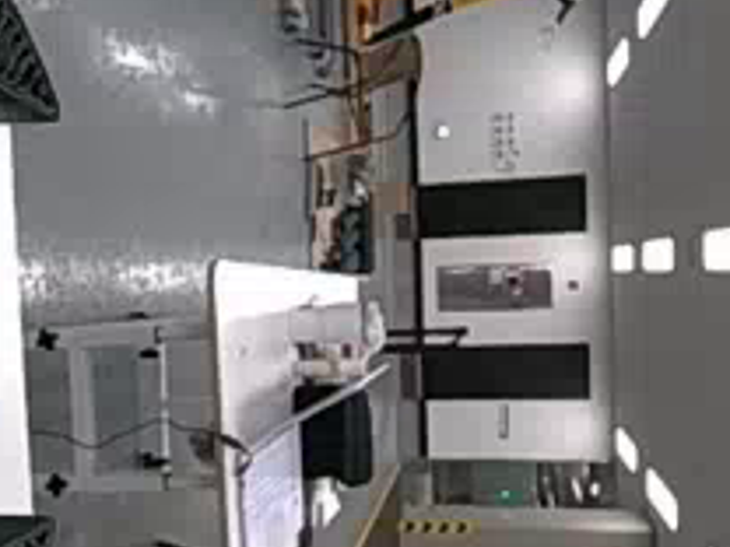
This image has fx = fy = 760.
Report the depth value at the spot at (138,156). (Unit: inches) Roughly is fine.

103 inches

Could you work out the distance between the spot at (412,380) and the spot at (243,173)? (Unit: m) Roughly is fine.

5.74 meters

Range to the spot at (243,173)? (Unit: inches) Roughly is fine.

143 inches

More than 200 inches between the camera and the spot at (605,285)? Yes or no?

yes

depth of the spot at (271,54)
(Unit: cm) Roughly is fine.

427 centimeters

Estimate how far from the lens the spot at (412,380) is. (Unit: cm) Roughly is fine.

897 centimeters

